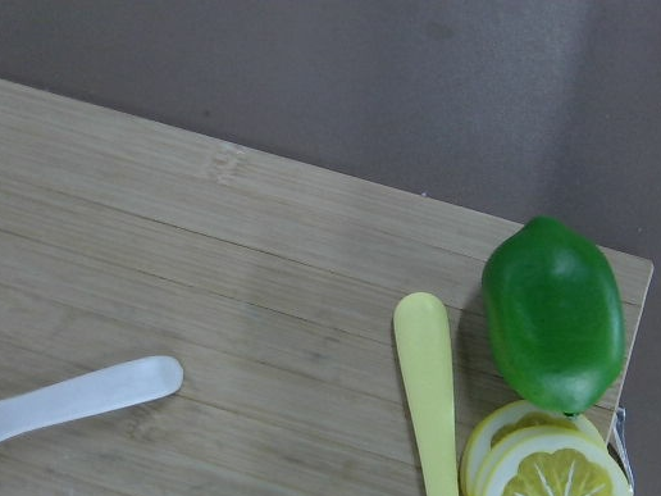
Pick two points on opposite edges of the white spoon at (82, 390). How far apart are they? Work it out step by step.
Real size ≈ 1.6 cm
Edges: (78, 376), (89, 416)
Size in pixels = √((89 - 78)² + (416 - 376)²) = 41 px
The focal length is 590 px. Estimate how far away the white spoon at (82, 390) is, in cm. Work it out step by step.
Depth = focal length × real size / size in pixels = 590 × 1.6 / 41 = 23.0 cm
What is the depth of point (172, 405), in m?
0.250
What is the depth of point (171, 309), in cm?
25.3
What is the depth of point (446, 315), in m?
0.244
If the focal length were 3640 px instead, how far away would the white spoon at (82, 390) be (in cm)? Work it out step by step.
Depth = focal length × real size / size in pixels = 3640 × 1.6 / 41 = 142.0 cm
